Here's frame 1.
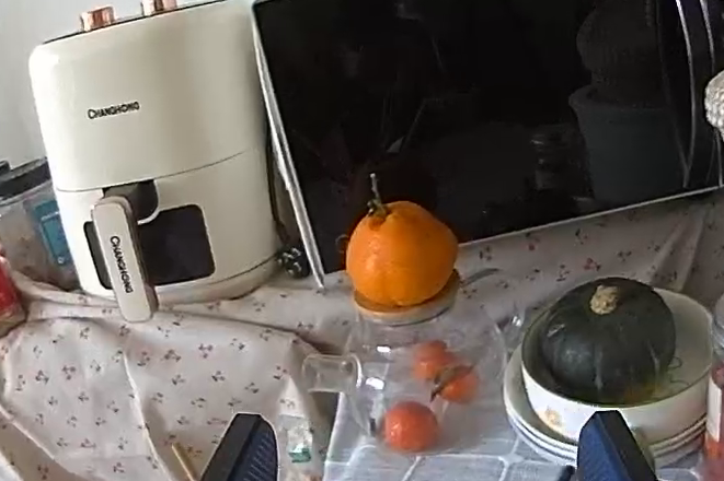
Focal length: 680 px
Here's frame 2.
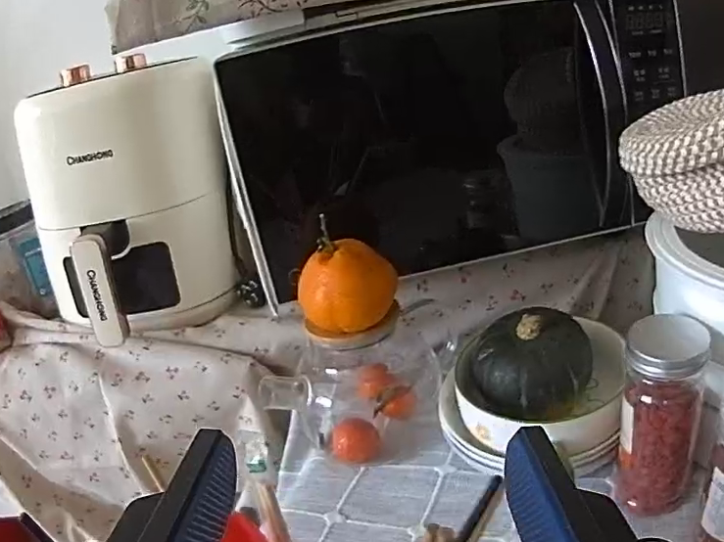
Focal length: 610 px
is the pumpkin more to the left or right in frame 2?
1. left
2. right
2.
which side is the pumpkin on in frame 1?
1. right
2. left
1.
